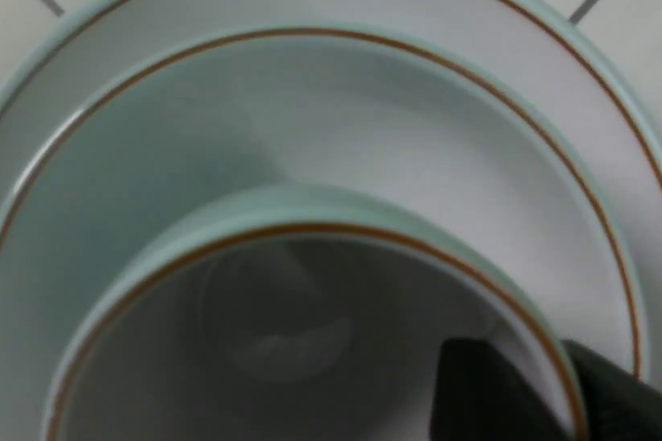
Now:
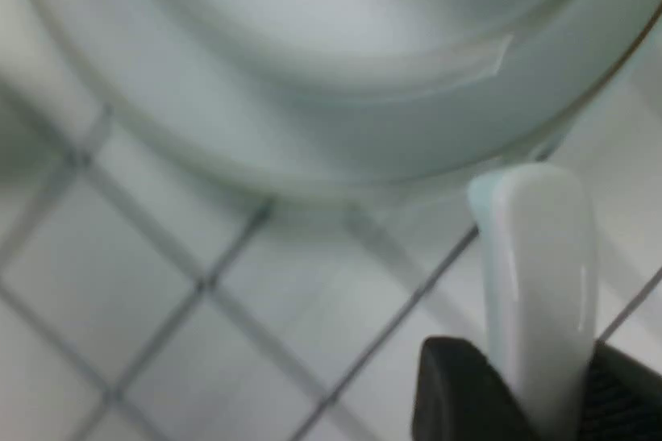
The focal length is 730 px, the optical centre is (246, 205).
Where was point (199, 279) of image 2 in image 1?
out of view
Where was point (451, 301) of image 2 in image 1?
out of view
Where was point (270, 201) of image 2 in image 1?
out of view
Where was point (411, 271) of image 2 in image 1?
out of view
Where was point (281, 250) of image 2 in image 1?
out of view
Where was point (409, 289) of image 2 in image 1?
out of view
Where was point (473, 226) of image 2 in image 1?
out of view
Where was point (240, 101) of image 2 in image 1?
out of view
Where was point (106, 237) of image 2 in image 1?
out of view
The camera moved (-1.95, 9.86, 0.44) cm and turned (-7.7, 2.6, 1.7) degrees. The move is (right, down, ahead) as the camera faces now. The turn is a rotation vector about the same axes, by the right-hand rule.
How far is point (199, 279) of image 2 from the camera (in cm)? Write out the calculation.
In image 1: out of view, so can't triangulate
Depth ≈ 19.9 cm
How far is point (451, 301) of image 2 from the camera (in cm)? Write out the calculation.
In image 1: out of view, so can't triangulate
Depth ≈ 20.2 cm
